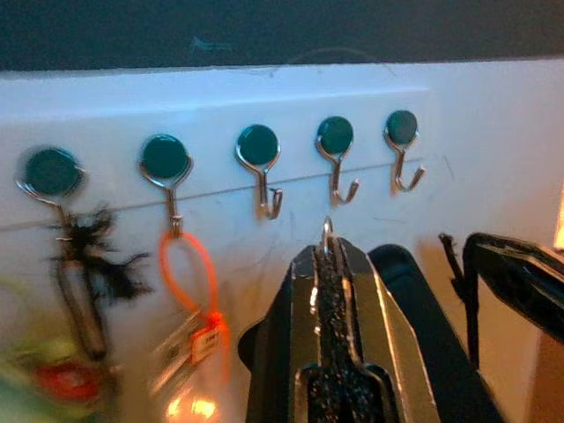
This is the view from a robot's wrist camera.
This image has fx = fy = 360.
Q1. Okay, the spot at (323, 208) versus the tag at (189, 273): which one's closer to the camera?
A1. the tag at (189, 273)

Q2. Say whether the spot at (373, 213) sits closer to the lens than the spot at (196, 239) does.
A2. no

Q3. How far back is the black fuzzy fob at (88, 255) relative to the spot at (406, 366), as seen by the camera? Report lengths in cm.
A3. about 7.9 centimetres

